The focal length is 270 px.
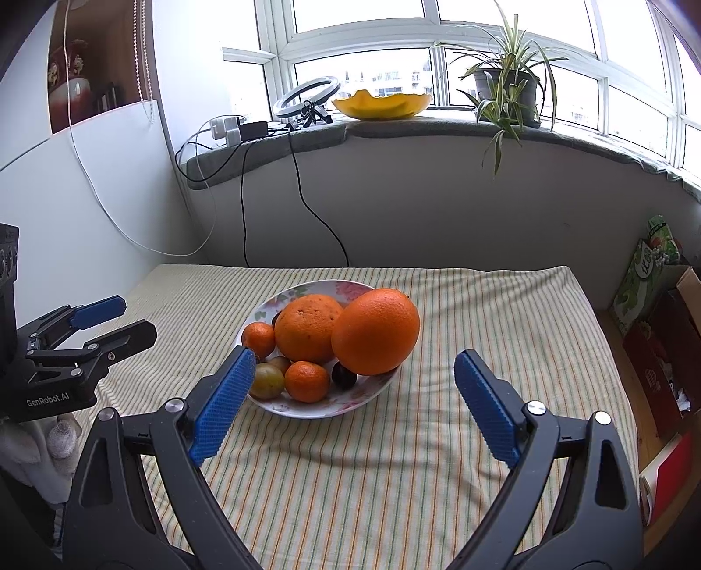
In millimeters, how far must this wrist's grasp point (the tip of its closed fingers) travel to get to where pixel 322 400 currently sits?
113

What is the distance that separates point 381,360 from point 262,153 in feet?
1.548

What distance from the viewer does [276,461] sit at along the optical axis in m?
0.184

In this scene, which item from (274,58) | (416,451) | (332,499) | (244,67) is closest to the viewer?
(332,499)

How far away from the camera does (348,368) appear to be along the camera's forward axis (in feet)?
0.679

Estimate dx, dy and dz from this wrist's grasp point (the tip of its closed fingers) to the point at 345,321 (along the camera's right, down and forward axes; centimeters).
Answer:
(-0.6, -0.2, 7.8)

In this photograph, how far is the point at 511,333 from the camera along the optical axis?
0.260 m

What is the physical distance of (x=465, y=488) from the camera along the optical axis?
145mm

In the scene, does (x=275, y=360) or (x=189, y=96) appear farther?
(x=189, y=96)

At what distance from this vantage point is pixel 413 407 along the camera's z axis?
21.6 centimetres

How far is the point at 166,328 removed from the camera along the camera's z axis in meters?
0.344

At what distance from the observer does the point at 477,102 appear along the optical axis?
294 millimetres

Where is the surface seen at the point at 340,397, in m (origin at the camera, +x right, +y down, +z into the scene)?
(-0.010, 0.104, 0.216)

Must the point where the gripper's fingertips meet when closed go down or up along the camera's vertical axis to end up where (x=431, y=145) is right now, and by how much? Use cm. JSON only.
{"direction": "up", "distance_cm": 26.7}

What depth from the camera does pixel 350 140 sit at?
1.462 feet

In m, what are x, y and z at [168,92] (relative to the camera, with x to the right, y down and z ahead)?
(-0.474, -0.475, 0.449)

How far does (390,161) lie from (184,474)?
1.634ft

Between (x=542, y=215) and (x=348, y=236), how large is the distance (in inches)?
16.34

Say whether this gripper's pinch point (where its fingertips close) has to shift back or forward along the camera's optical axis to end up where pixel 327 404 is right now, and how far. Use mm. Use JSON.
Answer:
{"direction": "forward", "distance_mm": 79}

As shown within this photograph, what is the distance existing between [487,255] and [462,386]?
0.499 meters

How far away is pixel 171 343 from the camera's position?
316mm

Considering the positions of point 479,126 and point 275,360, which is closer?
point 275,360

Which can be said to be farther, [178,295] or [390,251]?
[390,251]

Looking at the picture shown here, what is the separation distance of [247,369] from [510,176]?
1.679ft

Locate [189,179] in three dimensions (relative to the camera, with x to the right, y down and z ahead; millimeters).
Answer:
(-399, -239, 544)

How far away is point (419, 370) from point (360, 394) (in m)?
0.070

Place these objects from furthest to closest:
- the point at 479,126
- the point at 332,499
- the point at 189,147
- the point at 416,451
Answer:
the point at 189,147 → the point at 479,126 → the point at 416,451 → the point at 332,499
